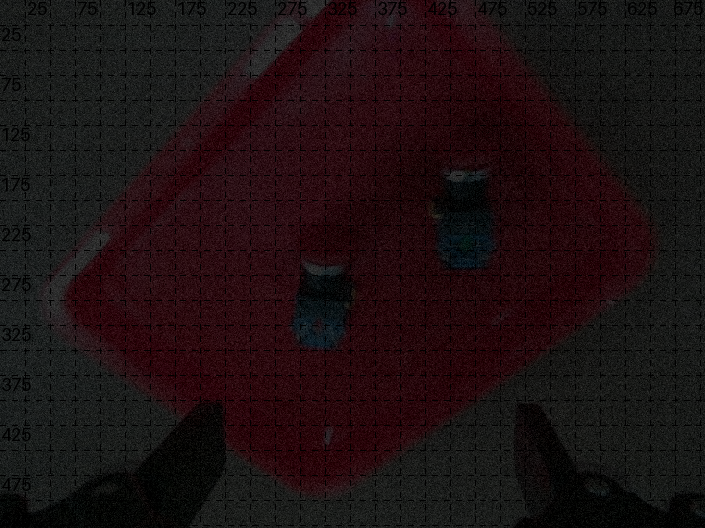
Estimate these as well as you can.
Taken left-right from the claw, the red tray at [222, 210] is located 0.107 m left.
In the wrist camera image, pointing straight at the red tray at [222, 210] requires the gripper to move up.
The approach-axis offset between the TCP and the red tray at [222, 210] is 0.160 m.
